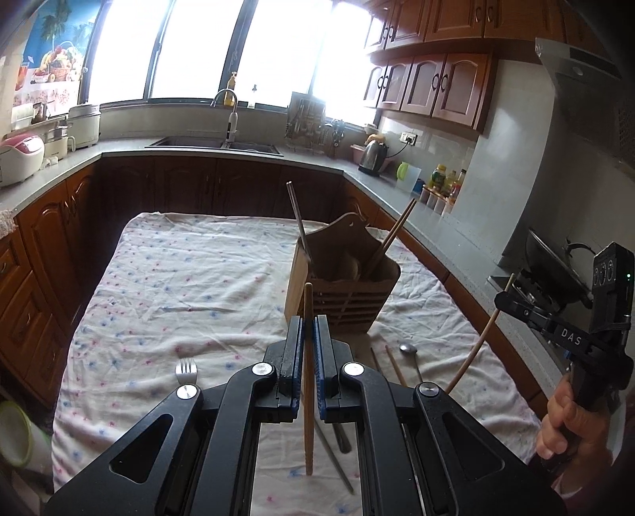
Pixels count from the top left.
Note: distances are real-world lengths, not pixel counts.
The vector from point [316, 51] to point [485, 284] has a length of 79 inches.
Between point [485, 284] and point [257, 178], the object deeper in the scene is point [257, 178].
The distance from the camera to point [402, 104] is 46 inches.
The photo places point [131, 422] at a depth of 7 inches.
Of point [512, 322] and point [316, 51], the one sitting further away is point [316, 51].
